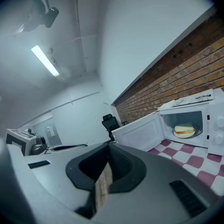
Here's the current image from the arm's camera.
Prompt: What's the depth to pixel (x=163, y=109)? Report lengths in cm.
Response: About 38.8 centimetres

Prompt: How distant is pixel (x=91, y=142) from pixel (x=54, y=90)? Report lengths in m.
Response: About 2.809 metres

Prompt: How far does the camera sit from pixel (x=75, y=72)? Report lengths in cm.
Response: About 239.7 centimetres

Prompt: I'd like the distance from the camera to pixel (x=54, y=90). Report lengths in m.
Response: About 2.331 metres

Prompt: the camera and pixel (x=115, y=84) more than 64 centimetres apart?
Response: Yes

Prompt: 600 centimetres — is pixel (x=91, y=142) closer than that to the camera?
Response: Yes

